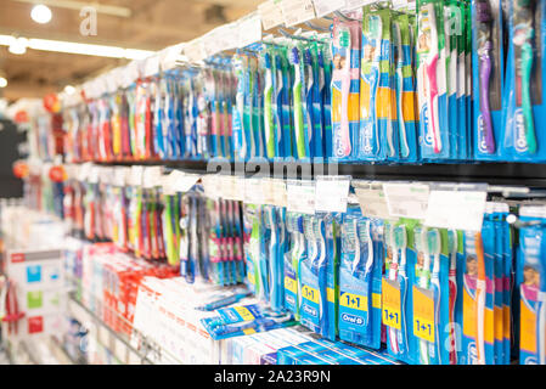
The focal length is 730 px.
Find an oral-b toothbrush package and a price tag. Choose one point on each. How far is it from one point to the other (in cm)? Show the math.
Oral-b toothbrush package: at (376, 89), depth ≈ 108.6 cm
Price tag: at (456, 209), depth ≈ 95.7 cm
Gap across the image ≈ 19.7 cm
Depth gap = 108.6 − 95.7 = 12.9 cm
Distance = √(gap across the image² + depth gap²) = √(19.7² + 12.9²) = 23.5 cm
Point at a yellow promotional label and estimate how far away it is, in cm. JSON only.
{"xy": [423, 315], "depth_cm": 104.9}
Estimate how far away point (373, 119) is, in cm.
109.3
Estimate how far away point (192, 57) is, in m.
1.553
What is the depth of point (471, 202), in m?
0.945
